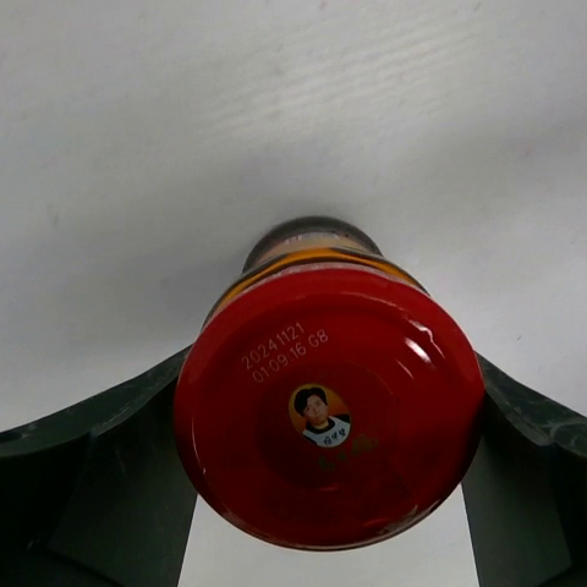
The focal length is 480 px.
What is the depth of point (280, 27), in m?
0.201
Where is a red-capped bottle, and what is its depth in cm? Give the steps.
Location: (330, 394)
Edge pixels: (220, 514), (425, 291)
Span in pixels = √((425 - 220)² + (514 - 291)²) = 303 px
Physical span ≈ 6.4 cm
Depth = focal length × physical span / span in pixels = 480 × 6.4 / 303 = 10.1 cm
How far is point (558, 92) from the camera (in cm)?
22.5
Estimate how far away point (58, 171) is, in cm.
20.4
